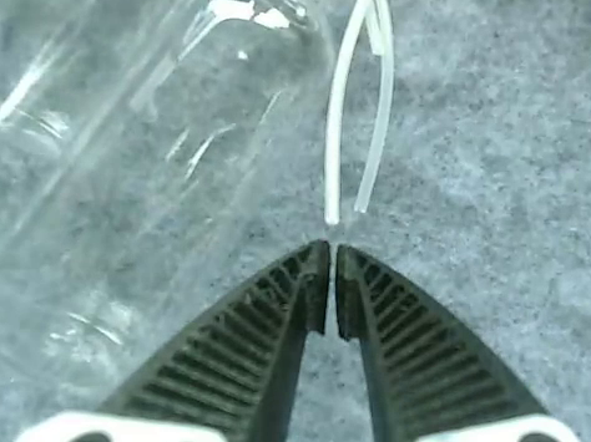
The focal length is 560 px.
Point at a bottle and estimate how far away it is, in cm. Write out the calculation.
Position in the image: (232, 75)
Opposite edges: (109, 109), (251, 207)
Size in pixels = √((251 - 109)² + (207 - 109)²) = 173 px
Physical size ≈ 4.7 cm
Depth = focal length × physical size / size in pixels = 560 × 4.7 / 173 = 15.2 cm
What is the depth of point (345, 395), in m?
0.136
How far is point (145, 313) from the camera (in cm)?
14.1
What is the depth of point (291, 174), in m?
0.146
